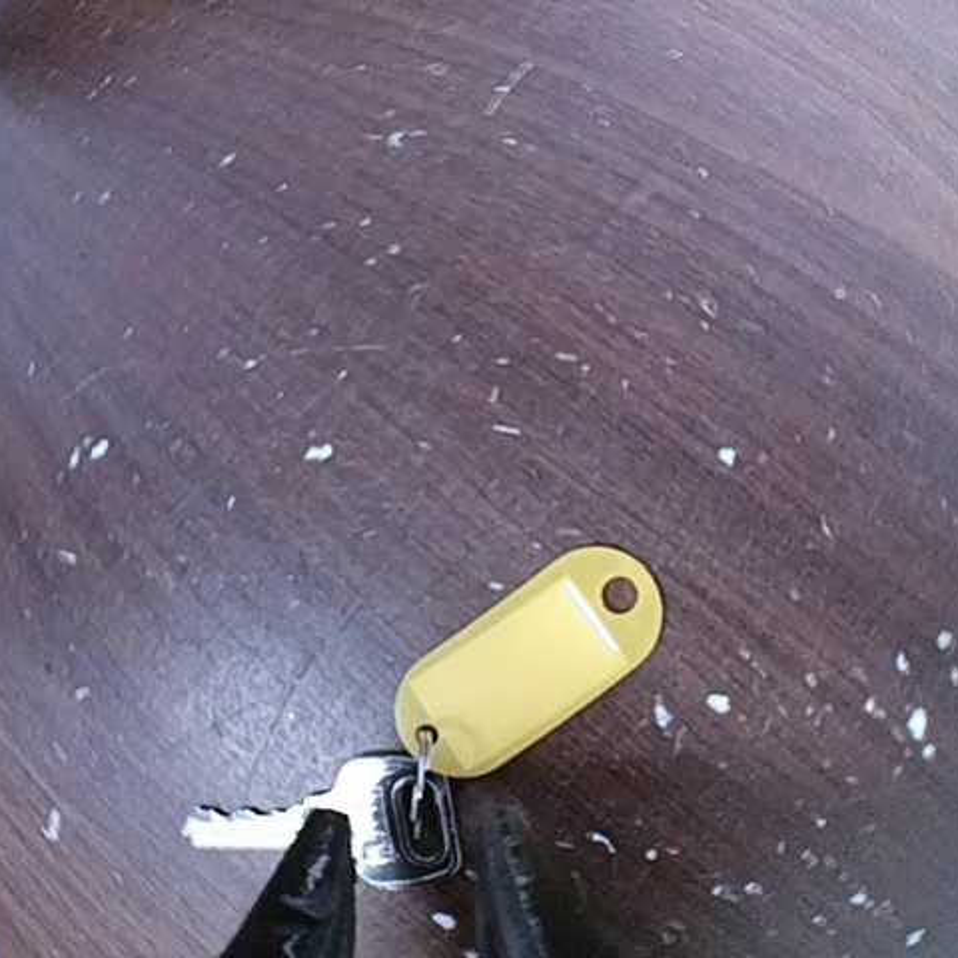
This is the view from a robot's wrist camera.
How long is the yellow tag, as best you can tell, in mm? ~50 millimetres
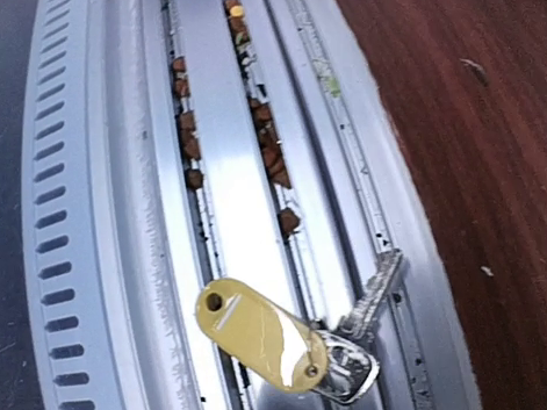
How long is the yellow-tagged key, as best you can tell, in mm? ~48 millimetres
